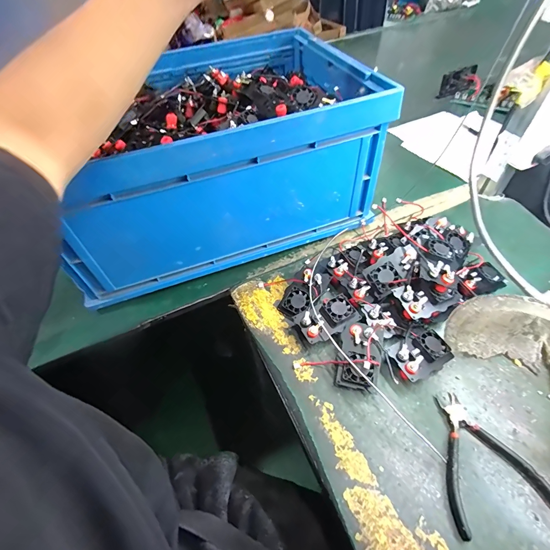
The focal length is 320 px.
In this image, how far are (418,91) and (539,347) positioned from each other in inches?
67.55

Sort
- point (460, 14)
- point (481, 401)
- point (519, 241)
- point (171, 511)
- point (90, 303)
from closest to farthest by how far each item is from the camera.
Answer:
point (171, 511) < point (481, 401) < point (90, 303) < point (519, 241) < point (460, 14)

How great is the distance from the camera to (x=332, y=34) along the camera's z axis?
1.365 metres

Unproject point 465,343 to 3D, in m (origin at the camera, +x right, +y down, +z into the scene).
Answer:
(0.271, 0.097, 0.447)

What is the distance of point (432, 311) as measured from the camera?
461 mm

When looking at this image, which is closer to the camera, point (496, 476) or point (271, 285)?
point (496, 476)

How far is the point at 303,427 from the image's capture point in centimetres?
40.8

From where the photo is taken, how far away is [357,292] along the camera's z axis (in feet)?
1.645

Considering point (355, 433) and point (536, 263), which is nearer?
point (355, 433)

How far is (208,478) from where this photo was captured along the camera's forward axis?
1.415ft

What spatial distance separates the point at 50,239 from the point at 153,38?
221 mm

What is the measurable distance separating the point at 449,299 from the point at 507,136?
35.3cm

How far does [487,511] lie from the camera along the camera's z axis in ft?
1.147

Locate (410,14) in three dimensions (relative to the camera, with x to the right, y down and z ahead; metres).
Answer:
(0.664, -1.273, 1.544)

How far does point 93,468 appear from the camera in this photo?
20.8 centimetres

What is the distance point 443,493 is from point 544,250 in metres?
0.452

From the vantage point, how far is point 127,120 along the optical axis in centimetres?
51.8

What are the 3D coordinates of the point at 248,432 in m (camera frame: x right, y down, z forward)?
(-0.079, 0.465, 0.934)

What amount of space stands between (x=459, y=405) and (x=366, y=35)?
5.435ft

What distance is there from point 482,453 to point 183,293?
482 millimetres

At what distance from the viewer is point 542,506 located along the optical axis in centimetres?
34.6

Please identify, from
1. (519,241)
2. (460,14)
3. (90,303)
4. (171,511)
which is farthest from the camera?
(460,14)
